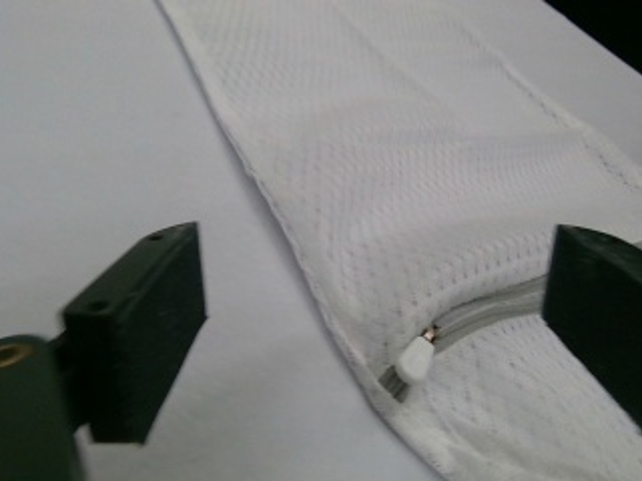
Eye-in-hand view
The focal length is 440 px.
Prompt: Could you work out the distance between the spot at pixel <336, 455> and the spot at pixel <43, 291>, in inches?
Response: Approx. 4.9 inches.

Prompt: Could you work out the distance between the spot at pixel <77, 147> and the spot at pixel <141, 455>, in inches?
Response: Approx. 5.8 inches.

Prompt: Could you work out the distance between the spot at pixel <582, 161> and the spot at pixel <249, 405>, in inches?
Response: Approx. 12.3 inches.

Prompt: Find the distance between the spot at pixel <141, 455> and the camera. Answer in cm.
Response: Approx. 14.1 centimeters.

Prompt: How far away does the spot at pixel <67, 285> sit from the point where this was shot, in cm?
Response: Approx. 16.8 centimeters.

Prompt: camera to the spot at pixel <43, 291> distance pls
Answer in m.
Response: Approx. 0.164 meters.

